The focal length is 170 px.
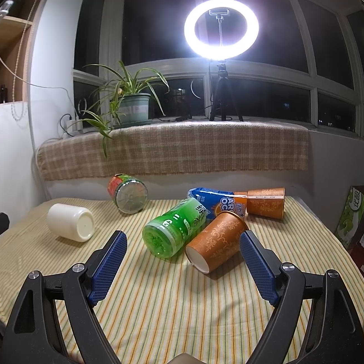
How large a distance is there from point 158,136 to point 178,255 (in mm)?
298

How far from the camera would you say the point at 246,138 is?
0.422 metres

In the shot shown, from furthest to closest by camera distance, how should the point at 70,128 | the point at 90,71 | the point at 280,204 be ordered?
the point at 90,71 > the point at 70,128 > the point at 280,204

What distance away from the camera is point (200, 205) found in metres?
0.323

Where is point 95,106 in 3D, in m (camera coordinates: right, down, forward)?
(-0.602, -0.528, 1.006)

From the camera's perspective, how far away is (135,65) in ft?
3.249

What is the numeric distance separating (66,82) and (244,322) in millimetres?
1023

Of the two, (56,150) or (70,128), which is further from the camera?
(70,128)

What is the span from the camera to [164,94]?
1112mm

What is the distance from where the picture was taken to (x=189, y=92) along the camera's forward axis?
1.098 metres

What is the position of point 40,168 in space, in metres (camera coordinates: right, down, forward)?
(-0.538, -0.055, 0.487)

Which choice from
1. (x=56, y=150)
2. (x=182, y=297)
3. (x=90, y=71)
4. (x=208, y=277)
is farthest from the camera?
(x=90, y=71)

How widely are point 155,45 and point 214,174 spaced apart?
112.3 cm

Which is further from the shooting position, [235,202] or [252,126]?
[252,126]

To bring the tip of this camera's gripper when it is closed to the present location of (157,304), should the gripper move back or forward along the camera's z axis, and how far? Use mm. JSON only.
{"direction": "forward", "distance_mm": 53}

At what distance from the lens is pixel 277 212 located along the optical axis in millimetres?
309

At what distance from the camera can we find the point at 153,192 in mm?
499

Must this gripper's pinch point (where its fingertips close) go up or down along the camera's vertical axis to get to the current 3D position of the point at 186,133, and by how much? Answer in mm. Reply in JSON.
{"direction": "up", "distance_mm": 164}

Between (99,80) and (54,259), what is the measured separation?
111.8cm

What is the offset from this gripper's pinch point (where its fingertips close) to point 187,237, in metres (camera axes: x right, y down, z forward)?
(0.007, 0.051, 0.141)

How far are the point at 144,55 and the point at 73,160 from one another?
1001 mm

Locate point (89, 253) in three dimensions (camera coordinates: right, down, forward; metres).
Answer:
(-0.174, 0.132, 0.269)

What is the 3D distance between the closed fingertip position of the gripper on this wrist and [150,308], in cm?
13.8

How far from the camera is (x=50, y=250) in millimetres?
259

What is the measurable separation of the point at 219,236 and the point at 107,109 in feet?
3.954

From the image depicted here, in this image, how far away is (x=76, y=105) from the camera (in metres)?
0.730

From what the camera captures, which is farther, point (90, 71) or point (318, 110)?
point (318, 110)
